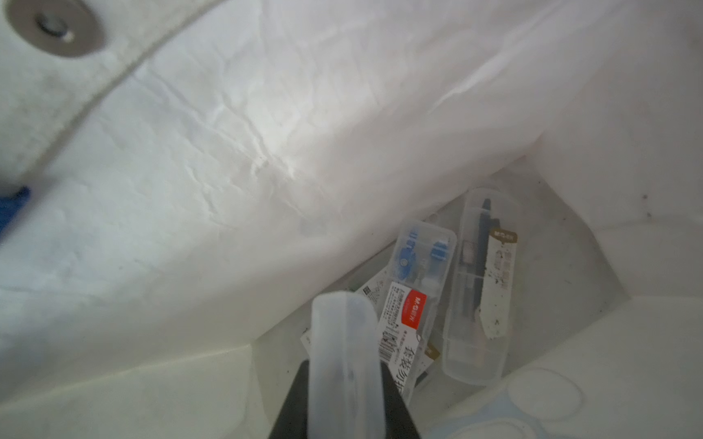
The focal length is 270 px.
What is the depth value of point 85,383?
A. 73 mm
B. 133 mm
B
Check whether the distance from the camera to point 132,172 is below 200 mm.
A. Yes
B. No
A
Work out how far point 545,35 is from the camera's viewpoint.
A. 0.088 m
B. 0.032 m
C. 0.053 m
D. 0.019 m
A
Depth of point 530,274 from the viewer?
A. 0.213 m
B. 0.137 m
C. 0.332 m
A
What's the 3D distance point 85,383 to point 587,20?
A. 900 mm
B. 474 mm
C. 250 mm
C
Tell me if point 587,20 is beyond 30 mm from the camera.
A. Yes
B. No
A
